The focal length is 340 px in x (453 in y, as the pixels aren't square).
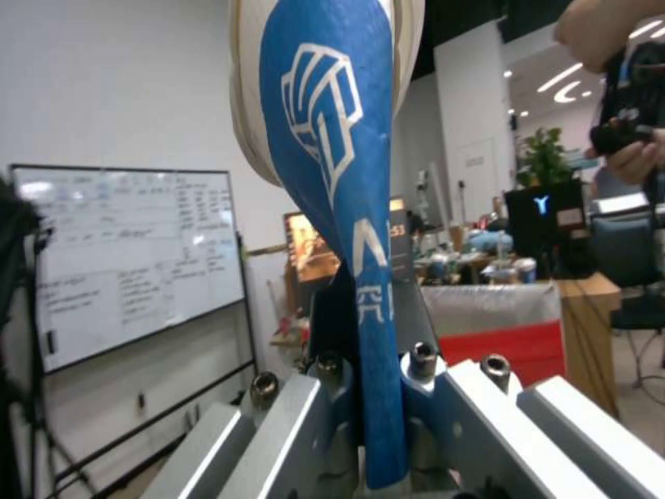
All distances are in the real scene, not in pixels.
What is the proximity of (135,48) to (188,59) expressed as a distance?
44.7cm

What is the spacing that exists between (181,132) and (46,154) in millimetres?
945

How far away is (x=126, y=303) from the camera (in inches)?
84.76

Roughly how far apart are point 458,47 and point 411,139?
1.34 metres

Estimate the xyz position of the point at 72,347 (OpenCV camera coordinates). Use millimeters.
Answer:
(-1475, 403, 1895)

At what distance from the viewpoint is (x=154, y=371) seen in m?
2.50

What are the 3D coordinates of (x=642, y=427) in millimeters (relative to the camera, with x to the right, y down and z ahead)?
(1665, 700, 1789)

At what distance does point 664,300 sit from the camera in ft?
6.71

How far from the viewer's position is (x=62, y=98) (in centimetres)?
208.7

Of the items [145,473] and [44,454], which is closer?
[44,454]

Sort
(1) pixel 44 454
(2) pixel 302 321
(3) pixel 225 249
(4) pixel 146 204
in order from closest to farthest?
(2) pixel 302 321 < (1) pixel 44 454 < (4) pixel 146 204 < (3) pixel 225 249

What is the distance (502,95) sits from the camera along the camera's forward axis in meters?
5.31

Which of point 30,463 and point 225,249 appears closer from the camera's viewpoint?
point 30,463

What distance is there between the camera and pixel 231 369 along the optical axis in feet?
10.16

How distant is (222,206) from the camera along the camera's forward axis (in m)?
2.86

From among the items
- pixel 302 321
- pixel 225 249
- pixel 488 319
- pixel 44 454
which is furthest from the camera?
pixel 225 249

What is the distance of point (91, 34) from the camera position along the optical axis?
2.25m

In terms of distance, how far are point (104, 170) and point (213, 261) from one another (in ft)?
2.99

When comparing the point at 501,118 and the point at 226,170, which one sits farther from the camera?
the point at 501,118

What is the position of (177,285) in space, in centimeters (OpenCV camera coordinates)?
(-113.3, 17.8, 246.9)

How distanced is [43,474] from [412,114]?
230.18 inches

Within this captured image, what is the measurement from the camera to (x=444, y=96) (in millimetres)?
5730

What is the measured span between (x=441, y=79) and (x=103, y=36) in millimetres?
5005
